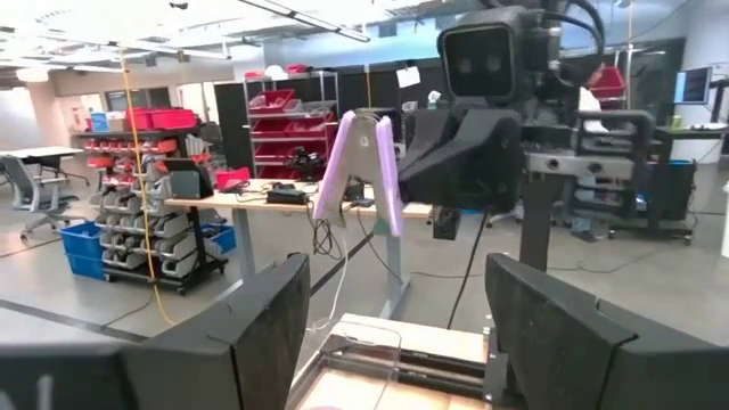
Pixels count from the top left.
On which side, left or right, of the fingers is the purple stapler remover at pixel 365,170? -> left
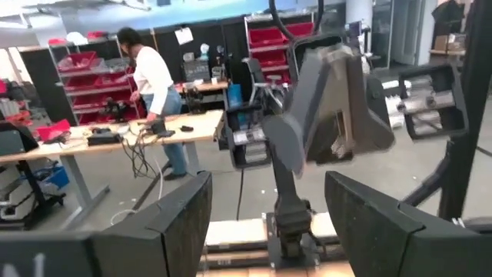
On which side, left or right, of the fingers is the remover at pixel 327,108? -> right
